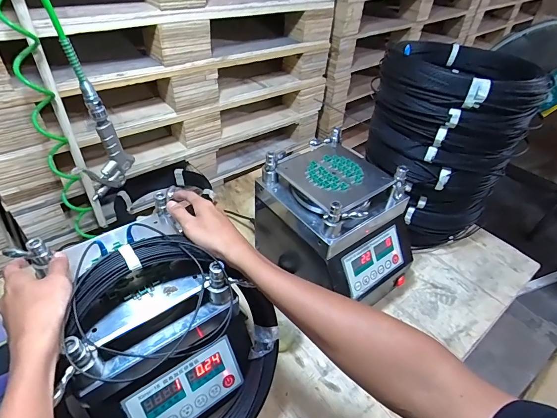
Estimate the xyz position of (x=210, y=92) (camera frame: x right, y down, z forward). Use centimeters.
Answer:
(-19.2, -33.0, 95.9)

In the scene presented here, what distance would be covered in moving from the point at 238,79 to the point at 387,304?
83.7cm

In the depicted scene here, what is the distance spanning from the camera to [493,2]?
1710 mm

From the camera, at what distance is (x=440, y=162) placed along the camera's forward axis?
2.268ft

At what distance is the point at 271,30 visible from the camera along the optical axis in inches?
46.28

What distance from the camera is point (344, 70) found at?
4.202 ft

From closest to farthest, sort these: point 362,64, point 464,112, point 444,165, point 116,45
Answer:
1. point 464,112
2. point 444,165
3. point 116,45
4. point 362,64

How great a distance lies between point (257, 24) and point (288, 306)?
42.49 inches

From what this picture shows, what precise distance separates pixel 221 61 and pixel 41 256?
2.261ft

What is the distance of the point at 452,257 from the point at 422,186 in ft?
0.82

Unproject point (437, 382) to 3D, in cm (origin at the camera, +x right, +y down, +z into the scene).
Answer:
(13.6, 14.9, 28.9)

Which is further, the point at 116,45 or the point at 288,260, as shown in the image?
the point at 116,45

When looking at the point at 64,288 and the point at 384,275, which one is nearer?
the point at 64,288

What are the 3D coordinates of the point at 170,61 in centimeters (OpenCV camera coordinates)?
(-26.8, -36.8, 84.0)

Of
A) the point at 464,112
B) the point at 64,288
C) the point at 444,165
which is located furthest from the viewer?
the point at 444,165

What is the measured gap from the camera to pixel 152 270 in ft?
1.51

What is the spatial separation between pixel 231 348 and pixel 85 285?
22.4cm

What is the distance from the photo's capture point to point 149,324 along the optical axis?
1.412 feet

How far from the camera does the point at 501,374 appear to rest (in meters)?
1.48

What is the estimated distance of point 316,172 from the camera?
64.3 cm

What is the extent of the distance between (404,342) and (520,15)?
224.8 centimetres

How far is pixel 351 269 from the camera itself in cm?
62.3

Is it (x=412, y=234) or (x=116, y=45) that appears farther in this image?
(x=116, y=45)
